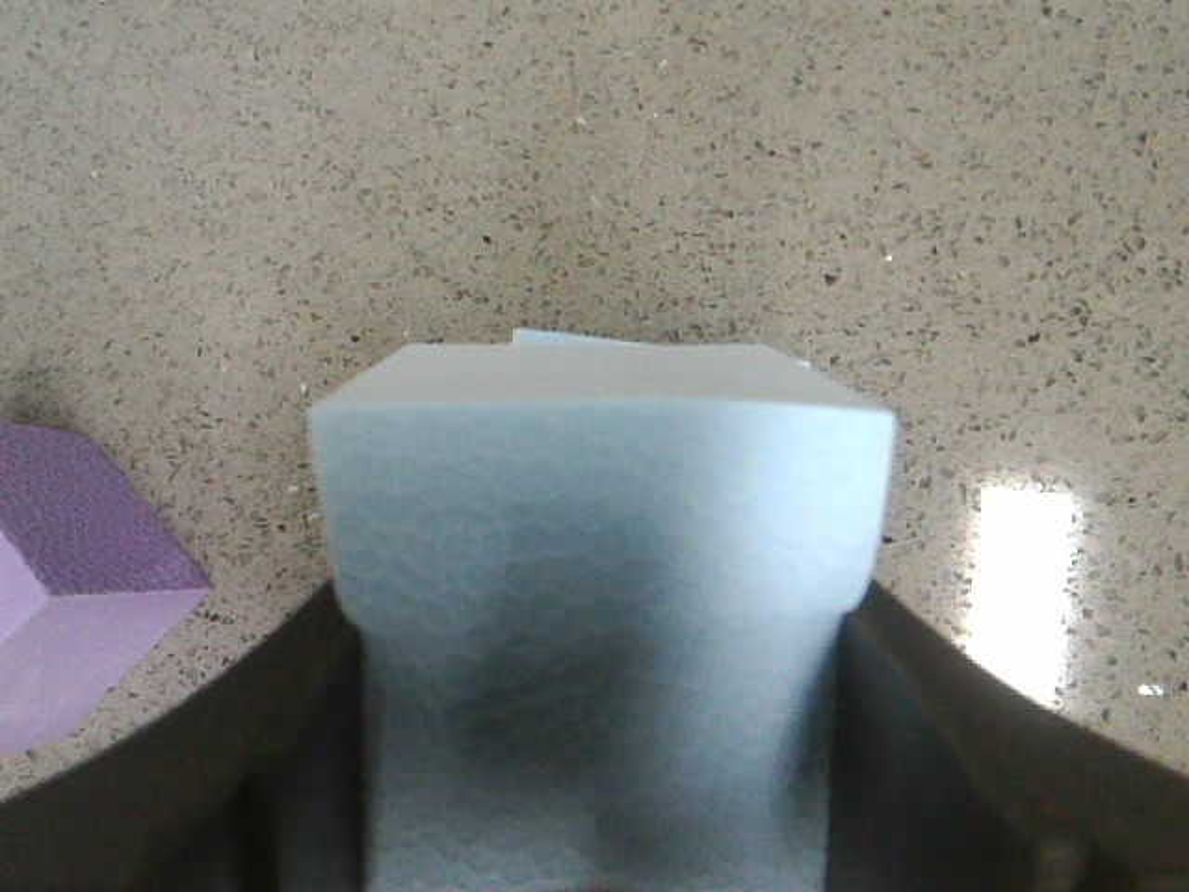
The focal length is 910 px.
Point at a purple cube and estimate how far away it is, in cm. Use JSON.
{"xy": [97, 580], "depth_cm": 21.0}
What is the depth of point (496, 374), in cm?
10.5
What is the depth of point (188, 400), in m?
0.260
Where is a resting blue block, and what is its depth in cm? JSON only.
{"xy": [604, 549], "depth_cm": 9.2}
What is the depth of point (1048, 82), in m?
0.236
